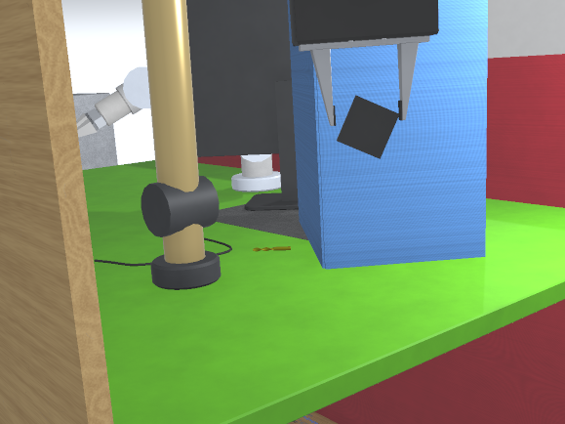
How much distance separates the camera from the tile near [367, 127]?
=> 75.2 cm
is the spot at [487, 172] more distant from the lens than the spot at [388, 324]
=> yes
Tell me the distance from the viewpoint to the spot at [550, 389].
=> 168.6 cm
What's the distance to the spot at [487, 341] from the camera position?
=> 181.3 cm
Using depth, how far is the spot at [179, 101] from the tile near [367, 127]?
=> 34.4 cm
